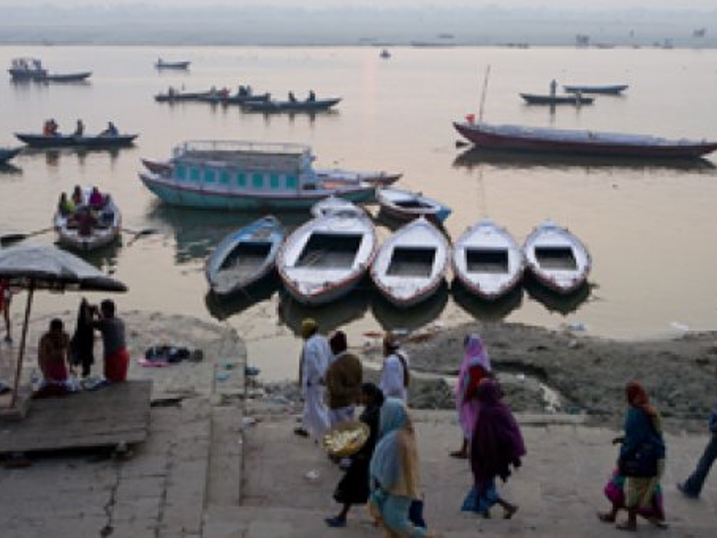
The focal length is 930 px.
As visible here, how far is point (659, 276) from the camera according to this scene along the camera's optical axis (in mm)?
21767

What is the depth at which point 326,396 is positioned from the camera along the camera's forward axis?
9.90 metres

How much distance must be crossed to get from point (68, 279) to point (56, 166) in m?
29.6

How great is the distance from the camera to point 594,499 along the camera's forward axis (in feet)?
28.9

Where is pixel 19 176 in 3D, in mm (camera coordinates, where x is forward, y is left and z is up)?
(34825, 12597, 3445)

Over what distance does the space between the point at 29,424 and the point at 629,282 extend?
15232 millimetres

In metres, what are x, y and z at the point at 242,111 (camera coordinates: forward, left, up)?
(61.96, 7.68, 10.47)

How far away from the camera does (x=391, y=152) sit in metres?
42.7

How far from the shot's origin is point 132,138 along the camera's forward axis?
4191cm

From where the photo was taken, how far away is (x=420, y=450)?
9857mm

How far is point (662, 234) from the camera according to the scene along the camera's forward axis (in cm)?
2612

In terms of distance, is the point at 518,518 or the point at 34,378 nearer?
the point at 518,518

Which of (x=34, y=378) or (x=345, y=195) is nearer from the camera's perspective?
(x=34, y=378)

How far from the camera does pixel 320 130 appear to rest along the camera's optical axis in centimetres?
5158

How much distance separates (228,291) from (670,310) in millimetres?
9087

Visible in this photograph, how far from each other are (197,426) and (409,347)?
573cm

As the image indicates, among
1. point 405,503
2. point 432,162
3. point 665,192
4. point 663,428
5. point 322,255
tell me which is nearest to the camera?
point 405,503

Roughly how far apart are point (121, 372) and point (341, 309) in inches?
328

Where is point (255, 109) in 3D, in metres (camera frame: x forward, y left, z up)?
(61.01, 6.73, 10.41)

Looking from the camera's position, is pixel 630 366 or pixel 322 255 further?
pixel 322 255

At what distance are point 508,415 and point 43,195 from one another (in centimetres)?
2671

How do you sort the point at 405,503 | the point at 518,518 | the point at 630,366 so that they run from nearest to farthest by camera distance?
the point at 405,503 → the point at 518,518 → the point at 630,366

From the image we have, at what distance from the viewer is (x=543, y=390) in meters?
12.8
